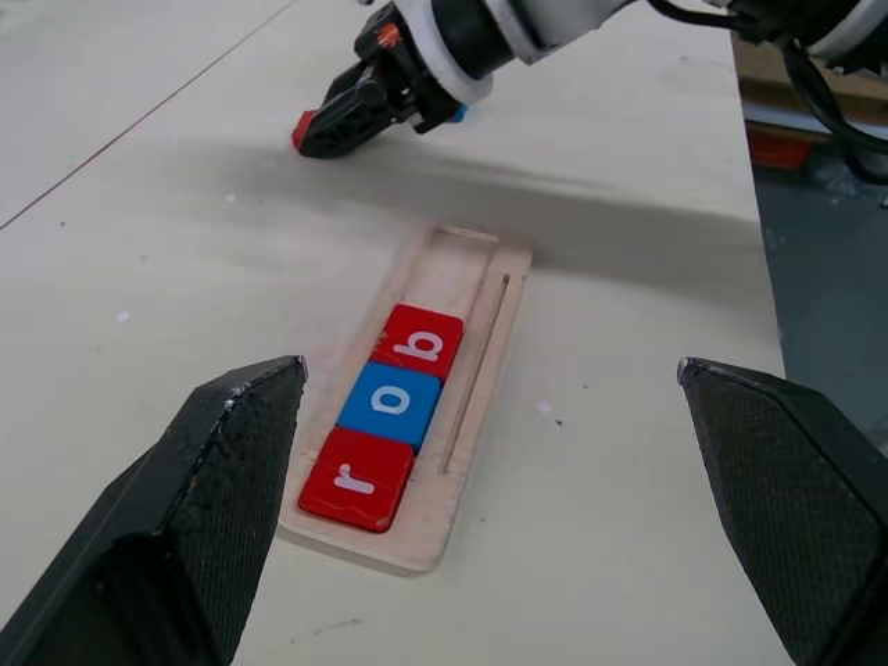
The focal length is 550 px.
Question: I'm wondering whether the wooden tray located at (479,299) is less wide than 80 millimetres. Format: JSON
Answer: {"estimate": true}

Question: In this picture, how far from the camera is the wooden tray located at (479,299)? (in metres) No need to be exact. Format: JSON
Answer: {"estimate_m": 0.24}

